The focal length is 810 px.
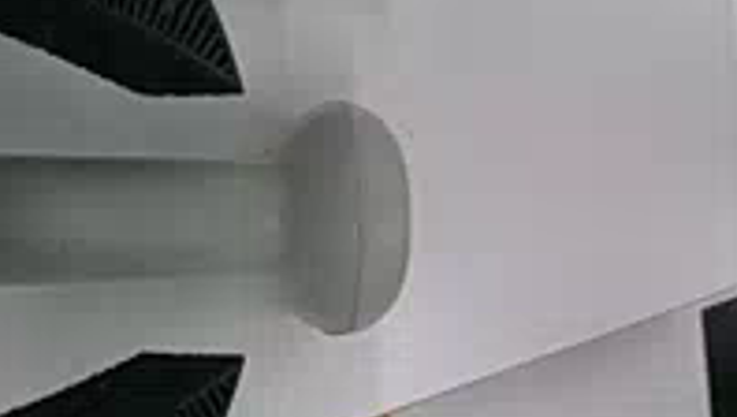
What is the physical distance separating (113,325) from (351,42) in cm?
13.0

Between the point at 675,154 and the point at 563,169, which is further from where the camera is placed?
the point at 675,154

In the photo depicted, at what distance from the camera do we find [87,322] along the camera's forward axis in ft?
0.809

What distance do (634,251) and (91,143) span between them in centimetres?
26.8

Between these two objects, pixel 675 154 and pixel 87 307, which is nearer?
pixel 87 307

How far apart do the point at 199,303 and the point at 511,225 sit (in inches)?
5.67

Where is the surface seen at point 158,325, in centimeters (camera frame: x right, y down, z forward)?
(-6.2, 3.6, 25.9)

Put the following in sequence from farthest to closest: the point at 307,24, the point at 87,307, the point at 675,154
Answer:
the point at 675,154 → the point at 307,24 → the point at 87,307

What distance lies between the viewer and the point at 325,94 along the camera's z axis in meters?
0.298

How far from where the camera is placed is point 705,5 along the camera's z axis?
0.454 meters

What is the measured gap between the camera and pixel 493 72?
0.348 m

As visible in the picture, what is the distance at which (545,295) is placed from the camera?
361mm

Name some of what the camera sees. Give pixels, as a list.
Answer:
- grey scanner (344,221)

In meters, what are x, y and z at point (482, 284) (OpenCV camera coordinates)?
(0.049, 0.032, 0.338)

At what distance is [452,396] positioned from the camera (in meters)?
0.366

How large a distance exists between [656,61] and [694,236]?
0.102m

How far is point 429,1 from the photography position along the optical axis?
12.93 inches

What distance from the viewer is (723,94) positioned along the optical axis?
0.461 metres
